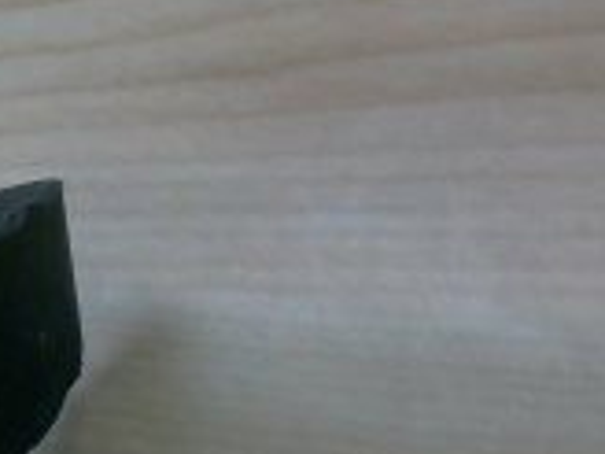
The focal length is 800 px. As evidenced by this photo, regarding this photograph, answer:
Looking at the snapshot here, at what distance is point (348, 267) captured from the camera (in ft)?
0.353

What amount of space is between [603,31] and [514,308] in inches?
1.78

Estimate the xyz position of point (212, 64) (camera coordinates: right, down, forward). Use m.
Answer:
(-0.013, -0.025, 0.121)

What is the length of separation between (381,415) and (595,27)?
0.212 ft

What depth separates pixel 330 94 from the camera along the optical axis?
0.117 metres

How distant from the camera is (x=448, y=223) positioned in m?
0.108

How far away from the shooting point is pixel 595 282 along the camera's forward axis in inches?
4.01

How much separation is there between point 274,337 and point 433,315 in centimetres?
2.1

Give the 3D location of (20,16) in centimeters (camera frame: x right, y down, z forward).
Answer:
(-4.4, -3.3, 13.0)

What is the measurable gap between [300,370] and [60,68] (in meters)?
0.059

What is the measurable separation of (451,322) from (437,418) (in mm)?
12

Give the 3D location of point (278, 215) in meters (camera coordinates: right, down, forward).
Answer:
(-0.003, -0.002, 0.112)

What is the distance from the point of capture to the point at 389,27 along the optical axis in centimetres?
11.9

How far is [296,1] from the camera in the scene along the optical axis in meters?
0.124

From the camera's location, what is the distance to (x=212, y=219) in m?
0.113

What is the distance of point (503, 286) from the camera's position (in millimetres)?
104

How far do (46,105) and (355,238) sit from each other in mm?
51

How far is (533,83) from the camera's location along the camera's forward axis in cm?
11.3
